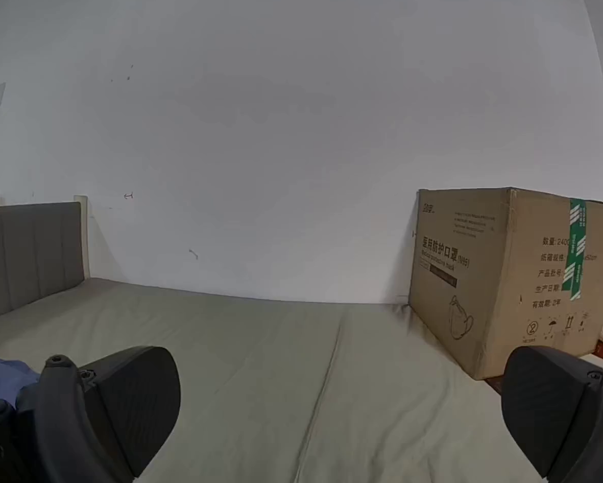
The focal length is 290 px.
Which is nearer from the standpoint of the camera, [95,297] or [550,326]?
[550,326]

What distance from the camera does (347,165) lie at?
111.7 centimetres

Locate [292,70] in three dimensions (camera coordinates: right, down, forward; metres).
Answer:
(-0.052, -0.700, 1.057)

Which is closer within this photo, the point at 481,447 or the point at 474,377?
the point at 481,447

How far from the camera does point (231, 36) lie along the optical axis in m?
1.035

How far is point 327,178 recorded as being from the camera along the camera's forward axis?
1127mm

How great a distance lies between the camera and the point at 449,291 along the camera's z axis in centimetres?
82.4

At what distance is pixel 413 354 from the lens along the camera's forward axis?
760 millimetres

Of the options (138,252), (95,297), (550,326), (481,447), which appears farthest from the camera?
(138,252)

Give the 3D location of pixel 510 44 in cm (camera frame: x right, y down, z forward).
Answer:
(103.2, -98.6, 96.0)

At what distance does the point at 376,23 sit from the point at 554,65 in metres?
1.060

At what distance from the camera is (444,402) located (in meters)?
0.535

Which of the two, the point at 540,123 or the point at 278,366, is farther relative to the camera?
the point at 540,123

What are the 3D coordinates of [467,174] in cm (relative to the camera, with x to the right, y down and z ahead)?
(71.5, -28.5, 109.0)

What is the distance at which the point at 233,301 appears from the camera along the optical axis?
1.133 meters

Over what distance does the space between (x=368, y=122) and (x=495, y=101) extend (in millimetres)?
648

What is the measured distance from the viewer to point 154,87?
1074 millimetres

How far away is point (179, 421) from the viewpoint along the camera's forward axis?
18.29 inches

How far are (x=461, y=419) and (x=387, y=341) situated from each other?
39.4cm

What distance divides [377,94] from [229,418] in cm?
119.3

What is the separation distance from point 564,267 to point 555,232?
0.354 feet

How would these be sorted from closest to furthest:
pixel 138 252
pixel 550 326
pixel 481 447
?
pixel 481 447, pixel 550 326, pixel 138 252

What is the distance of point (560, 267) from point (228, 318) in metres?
1.025
